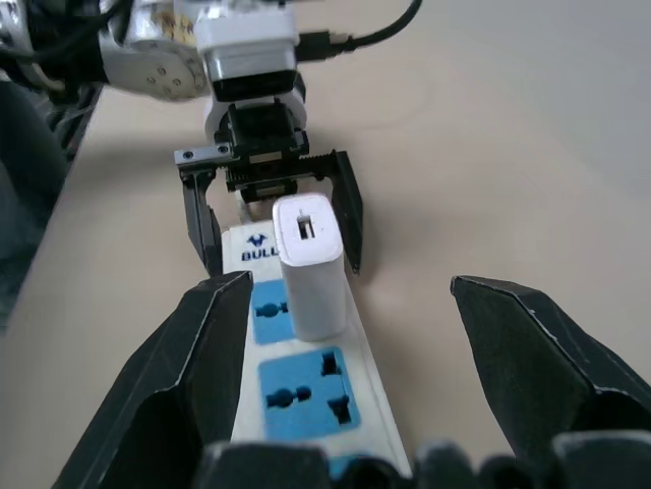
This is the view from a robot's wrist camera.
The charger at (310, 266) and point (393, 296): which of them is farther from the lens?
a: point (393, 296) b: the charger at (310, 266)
a

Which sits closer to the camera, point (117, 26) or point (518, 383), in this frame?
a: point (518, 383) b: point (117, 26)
a

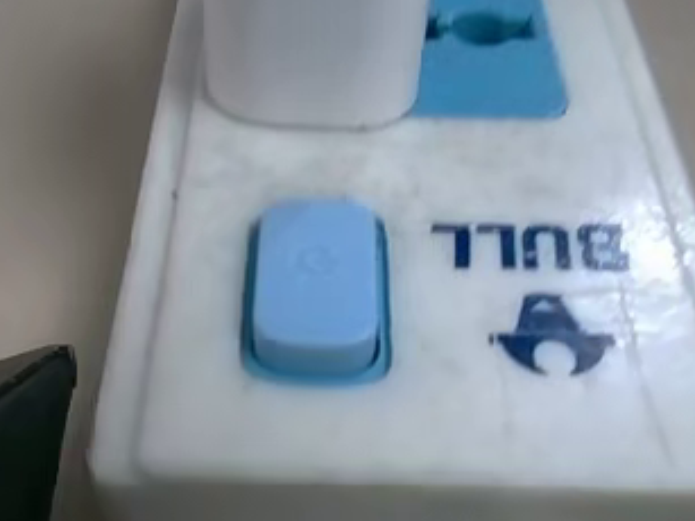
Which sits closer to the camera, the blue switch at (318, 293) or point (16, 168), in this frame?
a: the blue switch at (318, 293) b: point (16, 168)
a

